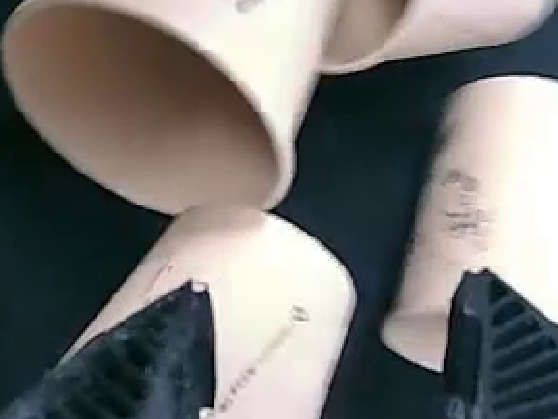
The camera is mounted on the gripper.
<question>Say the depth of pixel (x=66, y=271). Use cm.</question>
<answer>Looks like 23.2cm.</answer>
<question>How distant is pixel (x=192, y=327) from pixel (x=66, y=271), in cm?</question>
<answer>It's about 11.8cm.</answer>
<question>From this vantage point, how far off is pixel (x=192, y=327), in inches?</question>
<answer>Around 4.8in.</answer>
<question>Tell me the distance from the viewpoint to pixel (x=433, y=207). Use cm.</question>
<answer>It's roughly 28.9cm from the lens.</answer>
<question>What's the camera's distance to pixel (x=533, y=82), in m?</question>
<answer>Estimated at 0.304m.</answer>
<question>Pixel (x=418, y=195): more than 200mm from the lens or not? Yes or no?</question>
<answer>yes</answer>
